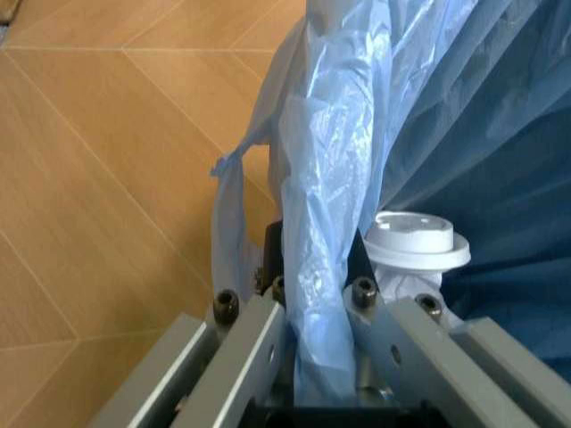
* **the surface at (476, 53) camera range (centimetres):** 16.5
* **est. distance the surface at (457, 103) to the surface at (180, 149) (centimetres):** 39.8
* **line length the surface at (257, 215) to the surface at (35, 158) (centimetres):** 34.3
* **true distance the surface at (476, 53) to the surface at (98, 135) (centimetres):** 50.9
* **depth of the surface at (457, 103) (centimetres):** 18.1
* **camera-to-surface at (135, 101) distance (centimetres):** 50.3
